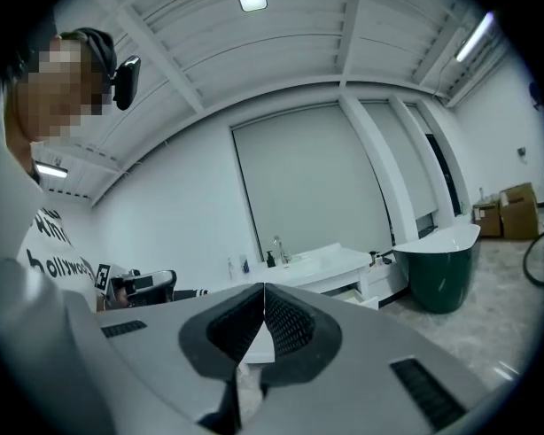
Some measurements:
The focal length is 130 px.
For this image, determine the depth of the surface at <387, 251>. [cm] ~129.5 centimetres
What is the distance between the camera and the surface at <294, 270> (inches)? ~39.7 inches
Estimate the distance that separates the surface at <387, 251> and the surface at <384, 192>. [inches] ~27.3 inches
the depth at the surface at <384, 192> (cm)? ~129.6 centimetres
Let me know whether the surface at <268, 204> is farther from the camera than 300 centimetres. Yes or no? no
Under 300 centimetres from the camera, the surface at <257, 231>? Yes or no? yes
